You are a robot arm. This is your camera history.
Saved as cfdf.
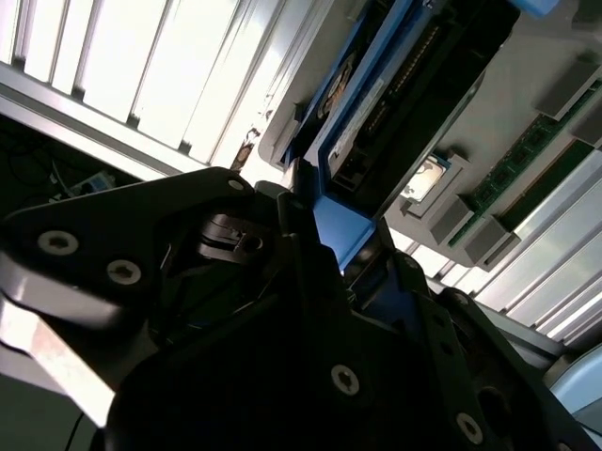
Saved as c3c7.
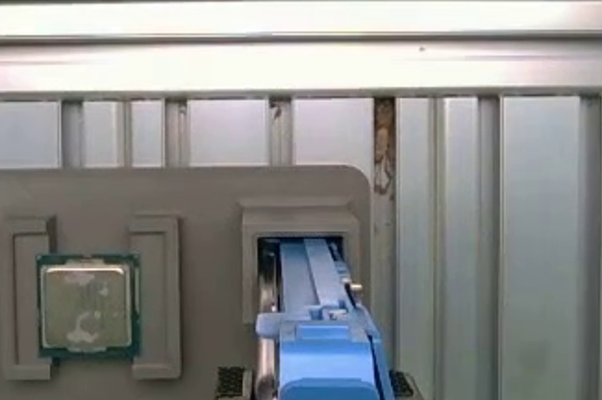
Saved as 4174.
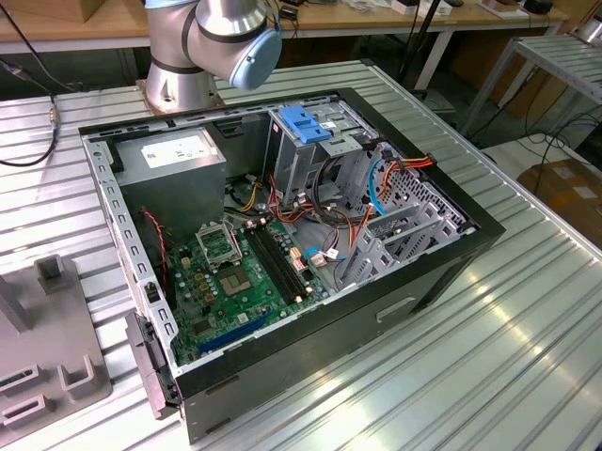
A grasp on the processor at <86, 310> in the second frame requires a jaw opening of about 0.036 m.
